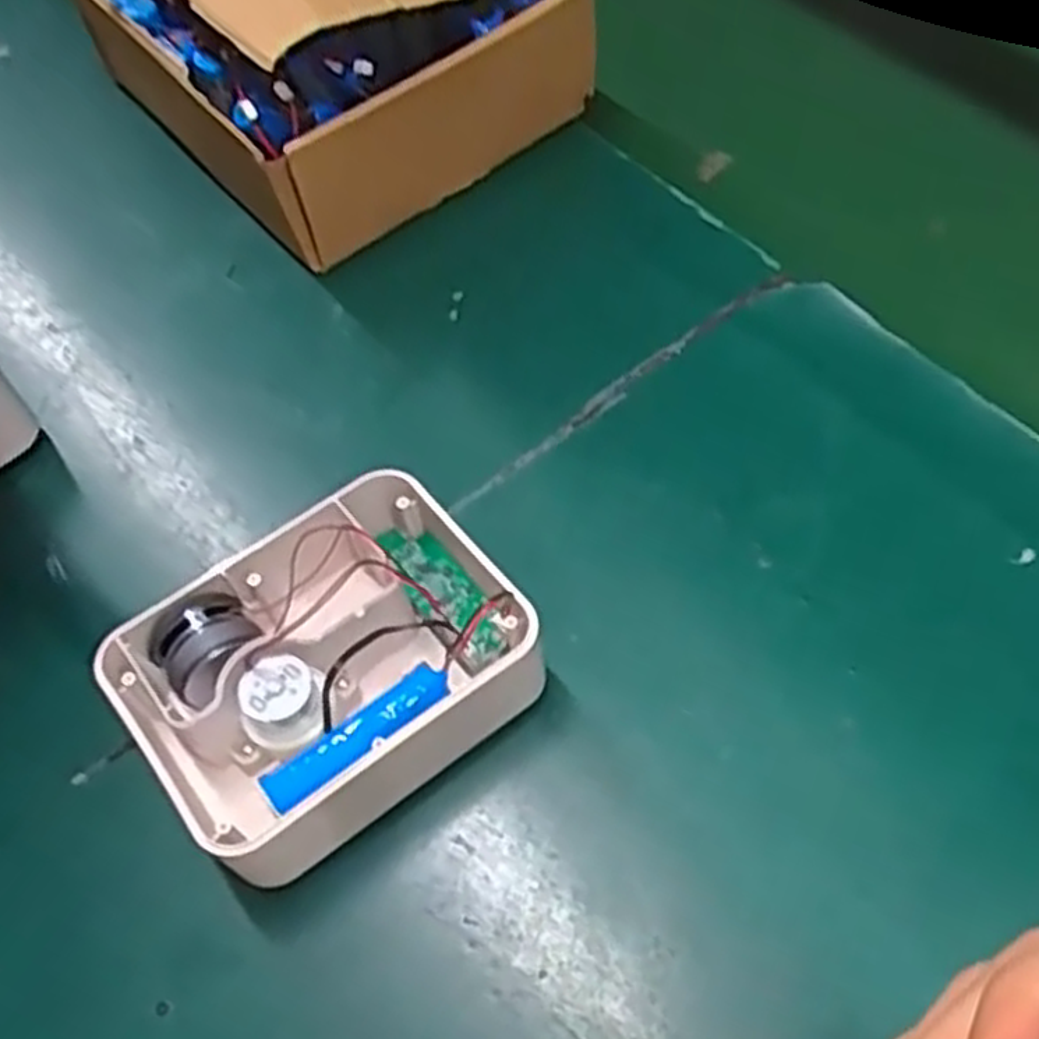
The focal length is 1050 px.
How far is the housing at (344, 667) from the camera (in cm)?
36.9
